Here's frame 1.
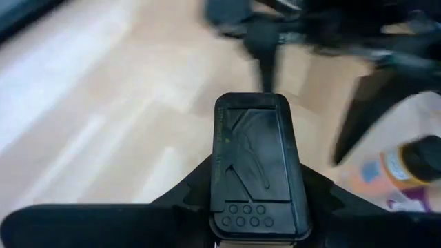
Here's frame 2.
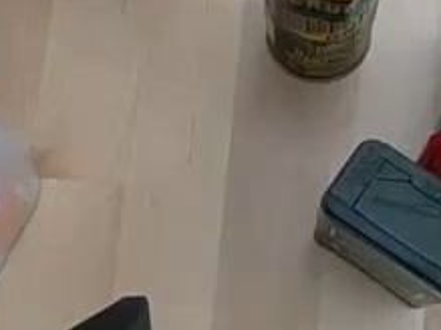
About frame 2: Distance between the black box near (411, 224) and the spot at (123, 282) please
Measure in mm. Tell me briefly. About 142 mm, straight-line.
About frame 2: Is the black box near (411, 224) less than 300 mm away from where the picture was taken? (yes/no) Yes
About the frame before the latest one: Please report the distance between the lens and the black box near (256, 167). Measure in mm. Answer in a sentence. It's roughly 76 mm from the lens.
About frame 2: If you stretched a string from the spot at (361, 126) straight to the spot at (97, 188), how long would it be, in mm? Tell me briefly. Around 126 mm.
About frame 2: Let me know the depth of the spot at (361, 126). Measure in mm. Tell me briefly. Roughly 303 mm from the viewpoint.
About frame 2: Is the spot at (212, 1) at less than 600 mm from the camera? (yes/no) Yes
